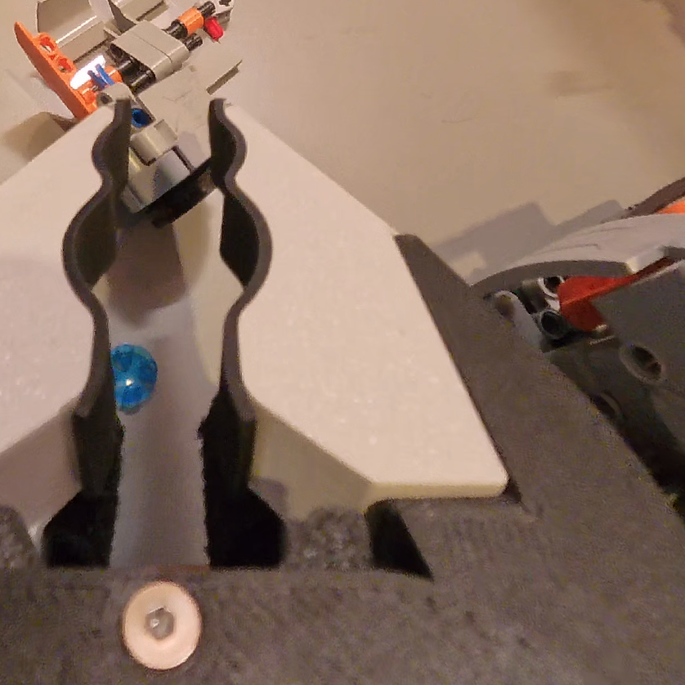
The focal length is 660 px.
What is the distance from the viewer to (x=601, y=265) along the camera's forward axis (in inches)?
5.07

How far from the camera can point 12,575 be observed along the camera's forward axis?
0.176 feet

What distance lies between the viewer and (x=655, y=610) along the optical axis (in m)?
0.07

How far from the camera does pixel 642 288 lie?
126 millimetres

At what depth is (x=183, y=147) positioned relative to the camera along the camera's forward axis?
0.515ft

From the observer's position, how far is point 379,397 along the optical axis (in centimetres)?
7.9

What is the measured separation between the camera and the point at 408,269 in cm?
9.4
